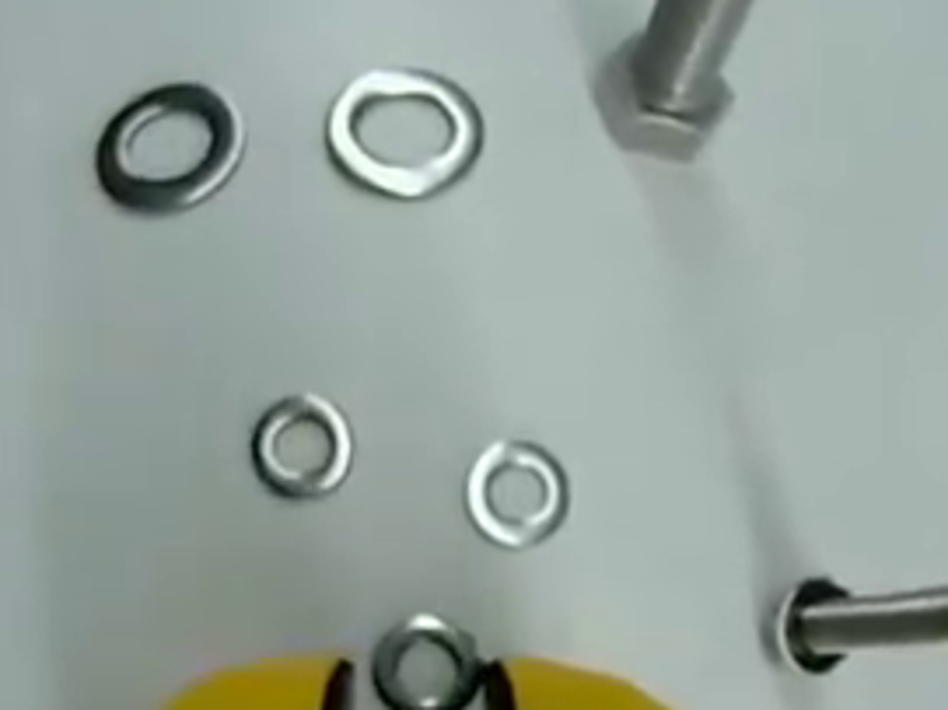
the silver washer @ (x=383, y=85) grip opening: 3.5 cm.
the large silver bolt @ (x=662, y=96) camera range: 15.0 cm.
